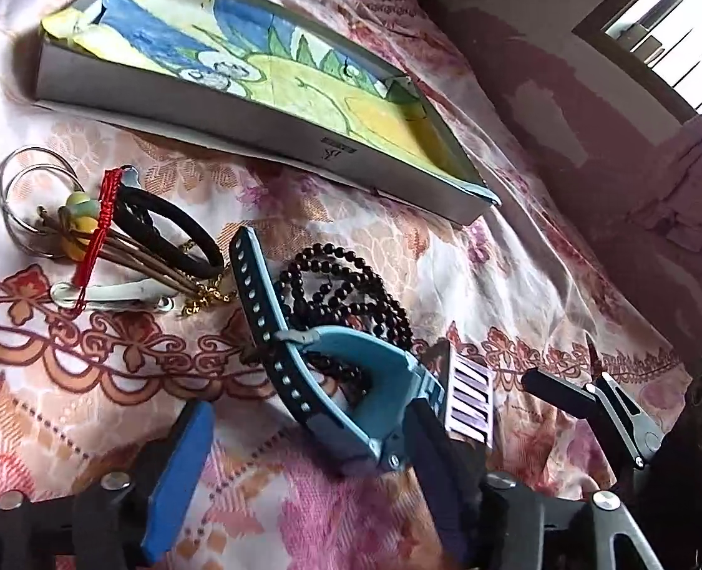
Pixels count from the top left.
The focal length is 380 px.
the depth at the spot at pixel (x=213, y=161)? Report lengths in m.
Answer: 0.211 meters or so.
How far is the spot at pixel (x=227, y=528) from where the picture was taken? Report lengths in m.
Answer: The depth is 0.090 meters.
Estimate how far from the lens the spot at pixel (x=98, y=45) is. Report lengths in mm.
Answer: Estimated at 147 millimeters.
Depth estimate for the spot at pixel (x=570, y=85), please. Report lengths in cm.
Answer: 94.9 centimeters, roughly.
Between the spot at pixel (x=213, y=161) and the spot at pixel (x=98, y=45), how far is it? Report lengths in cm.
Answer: 10.3 centimeters or so.
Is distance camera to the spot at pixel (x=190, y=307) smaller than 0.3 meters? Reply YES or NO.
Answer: YES
